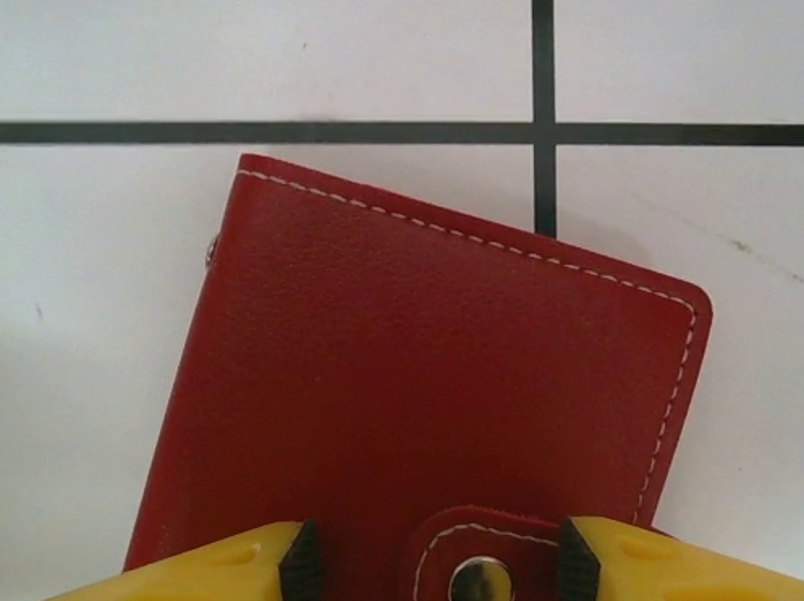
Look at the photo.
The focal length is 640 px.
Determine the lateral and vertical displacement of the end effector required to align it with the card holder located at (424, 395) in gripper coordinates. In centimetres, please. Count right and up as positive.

-0.2, 2.0

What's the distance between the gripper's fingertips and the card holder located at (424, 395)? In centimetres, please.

2.3

